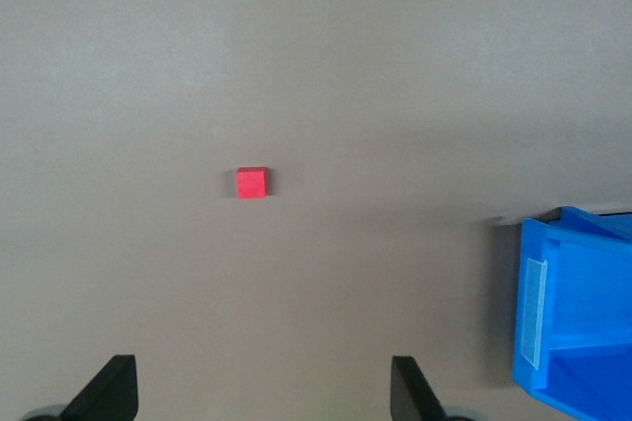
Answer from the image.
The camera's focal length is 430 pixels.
Tell me the end-effector-frame translation to the red cube. I need it in centimetres. Tell me briefly.
Estimate: 4.0 centimeters to the left, 7.0 centimeters up and 39.0 centimeters forward.

